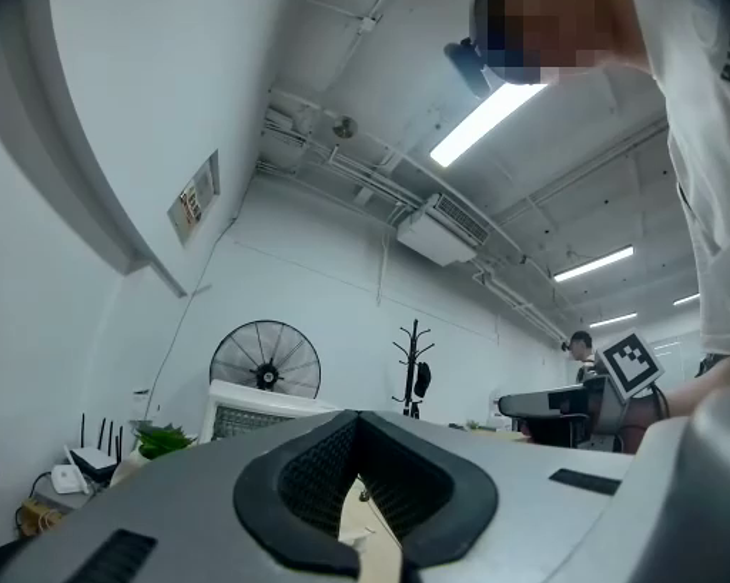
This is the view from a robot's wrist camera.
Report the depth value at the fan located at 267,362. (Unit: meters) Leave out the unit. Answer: 1.42
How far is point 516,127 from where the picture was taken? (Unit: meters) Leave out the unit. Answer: 1.58
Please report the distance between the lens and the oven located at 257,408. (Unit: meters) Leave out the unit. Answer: 0.44
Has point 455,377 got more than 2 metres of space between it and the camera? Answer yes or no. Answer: Yes
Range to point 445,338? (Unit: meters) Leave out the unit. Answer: 2.78
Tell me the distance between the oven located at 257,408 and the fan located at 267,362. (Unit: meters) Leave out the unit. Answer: 1.09
